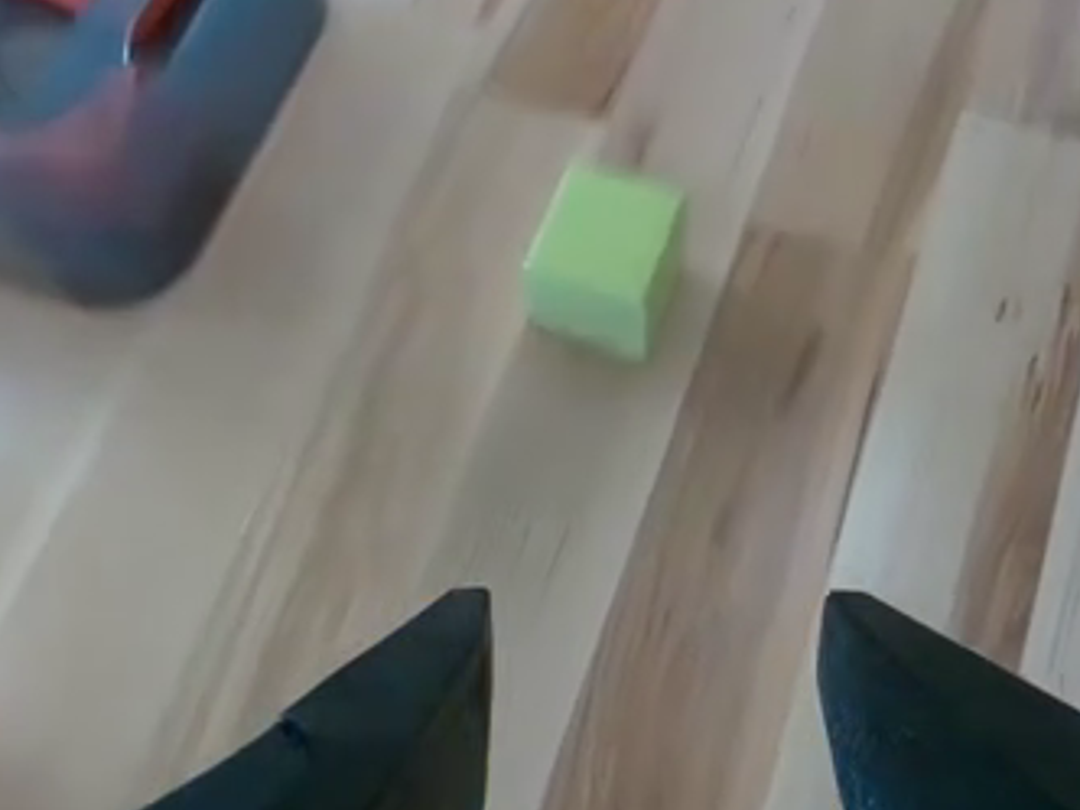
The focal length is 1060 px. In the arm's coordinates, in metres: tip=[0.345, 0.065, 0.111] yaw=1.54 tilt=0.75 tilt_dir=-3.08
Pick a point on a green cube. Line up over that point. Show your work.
Green cube: pixel (603, 261)
Going straight down, the gripper lands at: (676, 777)
Error right in the picture ≈ -0.012 m
Error up in the picture ≈ 0.107 m
Picture right, in the arm's axes = (cos(yaw), sin(yaw)) = (cos(1.54), sin(1.54)) = (0.031, 1.000)
Picture up, in the arm's axes = (-sin(yaw), cos(yaw)) = (-1.000, 0.031)
Move = error right × picture right + error up × picture up = -0.012 × (0.031, 1.000) + 0.107 × (-1.000, 0.031) = (-0.107, -0.009) m
New position = tip + move = (0.345, 0.065) + (-0.107, -0.009) = (0.238, 0.056) m
Length of the move = √((-0.107)² + (-0.009)²) = 0.107 m
Already lined up (within 0.02 m)? 0.107 ≥ 0.02, so no
